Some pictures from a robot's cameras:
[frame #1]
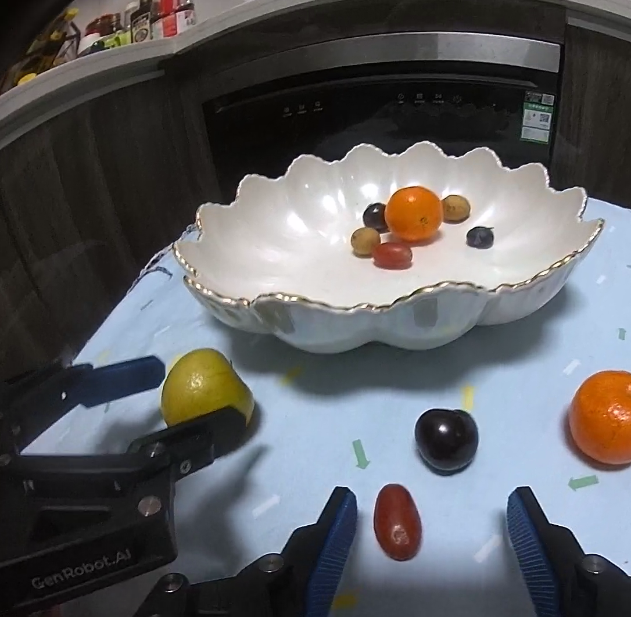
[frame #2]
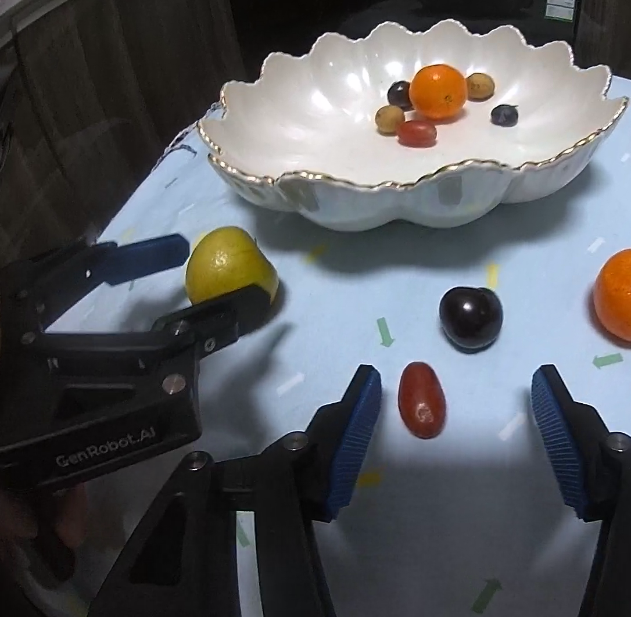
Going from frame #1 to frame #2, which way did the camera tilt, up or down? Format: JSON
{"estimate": "down"}
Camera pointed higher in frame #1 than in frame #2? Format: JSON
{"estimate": "yes"}
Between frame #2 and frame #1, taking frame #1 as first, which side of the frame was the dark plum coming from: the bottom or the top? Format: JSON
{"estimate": "the bottom"}
